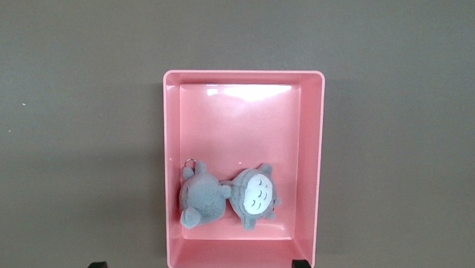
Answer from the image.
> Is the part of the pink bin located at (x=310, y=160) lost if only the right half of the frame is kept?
no
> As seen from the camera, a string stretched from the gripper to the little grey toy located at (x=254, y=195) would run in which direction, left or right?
right
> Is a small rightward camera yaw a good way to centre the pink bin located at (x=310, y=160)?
yes
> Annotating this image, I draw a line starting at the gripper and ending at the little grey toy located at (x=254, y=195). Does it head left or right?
right
